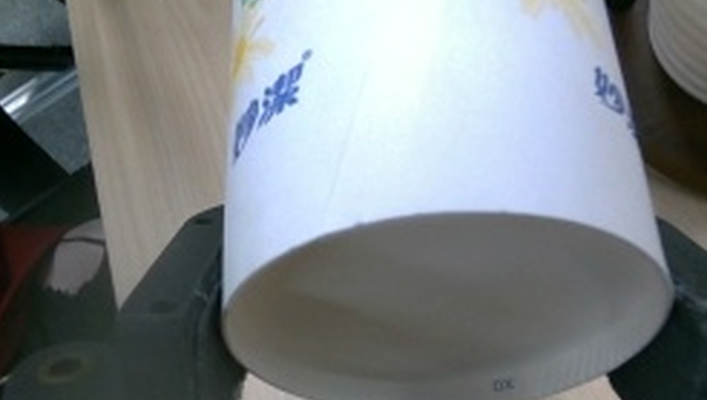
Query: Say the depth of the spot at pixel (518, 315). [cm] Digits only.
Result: 6.8
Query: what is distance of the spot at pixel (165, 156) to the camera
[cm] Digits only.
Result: 24.7
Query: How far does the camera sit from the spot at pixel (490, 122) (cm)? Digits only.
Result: 5.4
